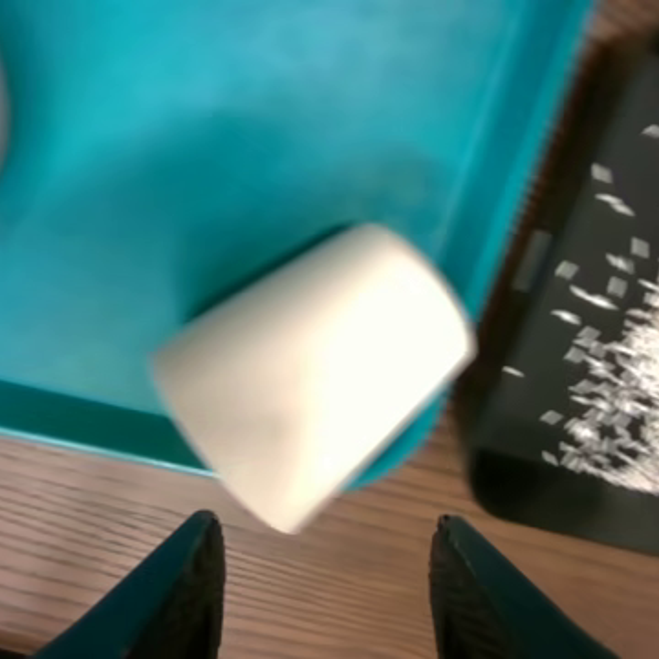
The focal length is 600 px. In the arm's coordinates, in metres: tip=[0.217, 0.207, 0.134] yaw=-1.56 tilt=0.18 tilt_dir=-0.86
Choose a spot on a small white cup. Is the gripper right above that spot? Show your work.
Small white cup: at (302, 372)
Where the gripper would land: (288, 367)
Gap right in the image ≈ 0.005 m
Gap up in the image ≈ -0.001 m
Image right, in the arm's axes = (cos(yaw), sin(yaw)) = (cos(-1.56), sin(-1.56)) = (0.011, -1.000)
Image up, in the arm's axes = (-sin(yaw), cos(yaw)) = (1.000, 0.011)
Move = gap right × image right + gap up × image up = 0.005 × (0.011, -1.000) + (-0.001) × (1.000, 0.011) = (-0.001, -0.005) m
Target = tip + move = (0.217, 0.207) + (-0.001, -0.005) = (0.216, 0.202) m
Distance to move = √((-0.001)² + (-0.005)²) = 0.005 m
Lined up (within 0.02 m)? 0.005 < 0.02, so yes
